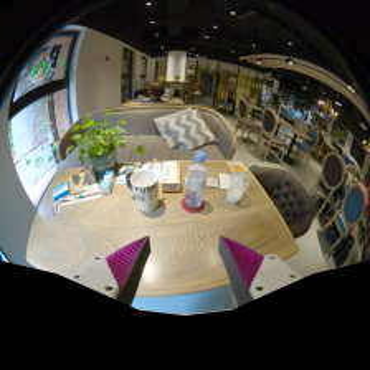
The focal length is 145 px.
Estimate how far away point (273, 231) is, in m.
0.463
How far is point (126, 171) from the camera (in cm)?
67.1
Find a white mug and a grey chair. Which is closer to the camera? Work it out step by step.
White mug: pixel (146, 189), depth ≈ 42.3 cm
Grey chair: pixel (290, 195), depth ≈ 82.2 cm
Compare the depths: 42.3 < 82.2
Answer: white mug
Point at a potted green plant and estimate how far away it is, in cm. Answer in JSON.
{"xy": [99, 142], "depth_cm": 50.8}
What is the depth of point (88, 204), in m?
0.489
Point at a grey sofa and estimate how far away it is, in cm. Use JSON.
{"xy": [139, 122], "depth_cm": 142.1}
